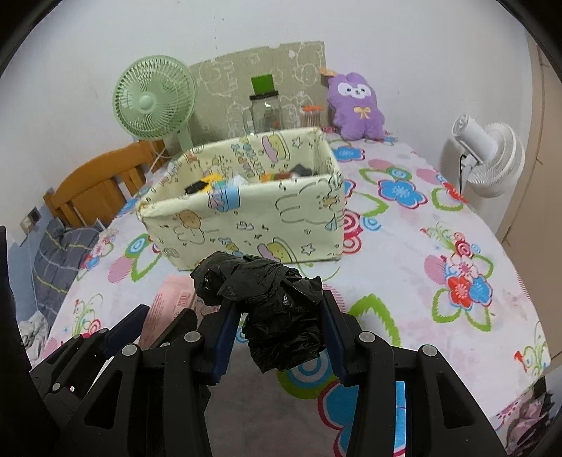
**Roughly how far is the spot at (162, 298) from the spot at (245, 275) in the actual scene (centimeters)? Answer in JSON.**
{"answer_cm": 9.6}

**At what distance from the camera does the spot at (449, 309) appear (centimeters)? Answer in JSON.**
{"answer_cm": 15.1}

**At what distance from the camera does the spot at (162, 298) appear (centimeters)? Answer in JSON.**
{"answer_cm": 15.6}

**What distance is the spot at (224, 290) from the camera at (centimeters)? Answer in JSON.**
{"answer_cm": 10.5}

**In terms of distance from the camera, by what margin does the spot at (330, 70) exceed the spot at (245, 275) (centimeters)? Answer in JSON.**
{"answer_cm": 35.4}

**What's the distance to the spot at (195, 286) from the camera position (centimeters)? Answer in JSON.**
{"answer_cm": 12.7}

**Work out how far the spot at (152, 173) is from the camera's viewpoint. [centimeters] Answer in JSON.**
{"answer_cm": 65.0}

